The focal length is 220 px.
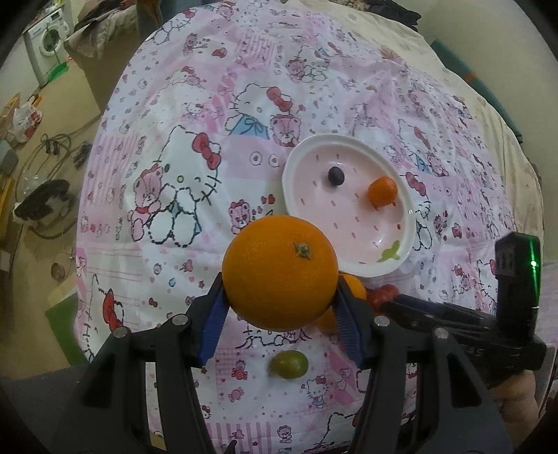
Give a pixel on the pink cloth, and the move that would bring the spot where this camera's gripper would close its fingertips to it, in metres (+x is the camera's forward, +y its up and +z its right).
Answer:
(181, 115), offset (0.089, 0.168, -0.120)

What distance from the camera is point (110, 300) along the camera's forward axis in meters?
0.157

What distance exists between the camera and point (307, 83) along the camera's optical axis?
0.332 m

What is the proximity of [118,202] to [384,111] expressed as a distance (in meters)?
0.490

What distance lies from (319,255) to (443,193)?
38.3 centimetres

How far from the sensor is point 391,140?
1.106ft

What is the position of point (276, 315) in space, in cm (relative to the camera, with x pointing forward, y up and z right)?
(8.8, -4.0, -0.2)

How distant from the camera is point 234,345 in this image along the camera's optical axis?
6.64 inches

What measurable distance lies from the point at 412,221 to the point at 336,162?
0.139m

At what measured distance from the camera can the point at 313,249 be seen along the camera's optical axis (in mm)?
95

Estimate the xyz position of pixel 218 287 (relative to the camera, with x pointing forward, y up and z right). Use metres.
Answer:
(0.097, -0.030, -0.030)

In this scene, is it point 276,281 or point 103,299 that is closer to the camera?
point 276,281

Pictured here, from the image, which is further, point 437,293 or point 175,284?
point 437,293

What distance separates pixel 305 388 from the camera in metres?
0.168

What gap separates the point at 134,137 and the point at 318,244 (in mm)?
273

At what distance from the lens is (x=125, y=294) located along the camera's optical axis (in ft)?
0.509

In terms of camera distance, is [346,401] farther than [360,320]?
Yes

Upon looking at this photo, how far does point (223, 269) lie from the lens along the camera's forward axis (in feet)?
0.332
